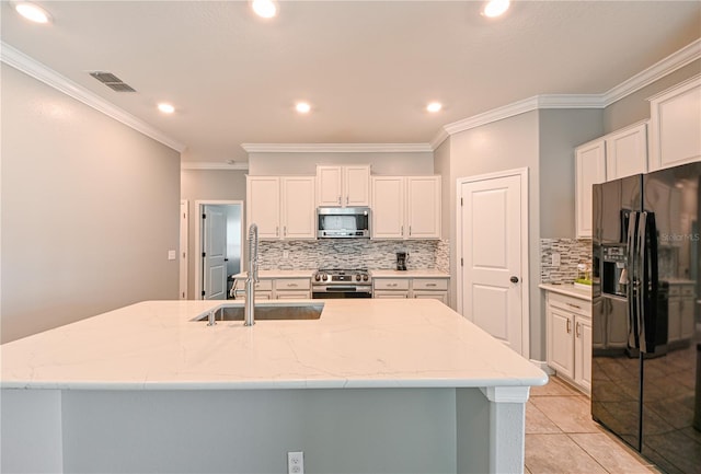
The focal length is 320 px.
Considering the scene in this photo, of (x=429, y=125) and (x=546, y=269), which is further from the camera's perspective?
(x=429, y=125)

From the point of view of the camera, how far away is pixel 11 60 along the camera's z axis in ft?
7.45

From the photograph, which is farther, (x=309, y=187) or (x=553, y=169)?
(x=309, y=187)

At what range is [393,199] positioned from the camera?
13.9 feet

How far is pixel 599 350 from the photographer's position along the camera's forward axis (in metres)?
2.16

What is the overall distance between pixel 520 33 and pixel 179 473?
9.84 ft

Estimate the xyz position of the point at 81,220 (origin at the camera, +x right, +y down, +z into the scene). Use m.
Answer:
(-2.45, -0.15, 2.91)

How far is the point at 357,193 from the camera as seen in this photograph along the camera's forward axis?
4207 mm

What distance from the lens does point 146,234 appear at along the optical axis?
3.81 meters

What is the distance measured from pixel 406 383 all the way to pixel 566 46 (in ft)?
8.31

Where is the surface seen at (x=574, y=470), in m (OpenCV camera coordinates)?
(1.31, 1.36, 1.87)

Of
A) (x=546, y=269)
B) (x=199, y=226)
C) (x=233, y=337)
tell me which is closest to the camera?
(x=233, y=337)

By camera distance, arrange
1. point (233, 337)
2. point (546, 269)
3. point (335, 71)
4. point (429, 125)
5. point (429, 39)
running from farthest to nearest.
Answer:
point (429, 125)
point (546, 269)
point (335, 71)
point (429, 39)
point (233, 337)

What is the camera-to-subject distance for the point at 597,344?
2.18 meters

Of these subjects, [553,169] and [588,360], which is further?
[553,169]

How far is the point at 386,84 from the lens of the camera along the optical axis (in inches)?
107

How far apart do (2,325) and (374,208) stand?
3.54 meters

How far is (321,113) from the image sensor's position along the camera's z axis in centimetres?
333

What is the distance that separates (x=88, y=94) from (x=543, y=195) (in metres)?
4.33

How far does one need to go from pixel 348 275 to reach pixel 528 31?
2.98 meters

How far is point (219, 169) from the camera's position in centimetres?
564

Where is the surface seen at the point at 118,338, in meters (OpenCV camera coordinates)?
(-1.00, 0.44, 1.38)

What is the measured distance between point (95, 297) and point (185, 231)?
2.72m
